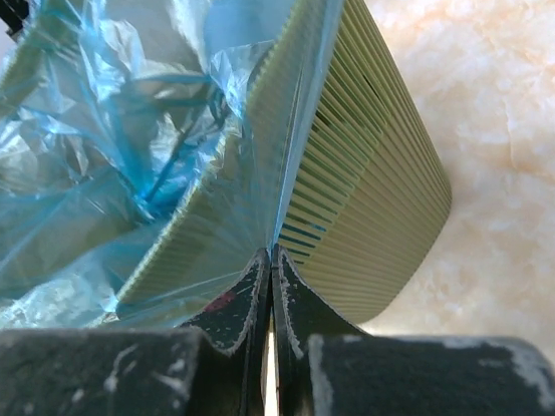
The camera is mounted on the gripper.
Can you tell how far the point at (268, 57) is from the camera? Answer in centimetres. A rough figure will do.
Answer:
Depth: 13 cm.
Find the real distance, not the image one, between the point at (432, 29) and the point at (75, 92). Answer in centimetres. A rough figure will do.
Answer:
About 37 cm apart.
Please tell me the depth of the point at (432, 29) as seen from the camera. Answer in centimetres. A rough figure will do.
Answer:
Estimated at 43 cm.
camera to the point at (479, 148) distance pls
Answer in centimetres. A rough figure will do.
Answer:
The camera is 37 cm from the point at (479, 148).
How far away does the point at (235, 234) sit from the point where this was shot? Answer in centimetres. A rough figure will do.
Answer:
15 cm or so.
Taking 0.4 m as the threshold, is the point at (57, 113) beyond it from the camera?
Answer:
no
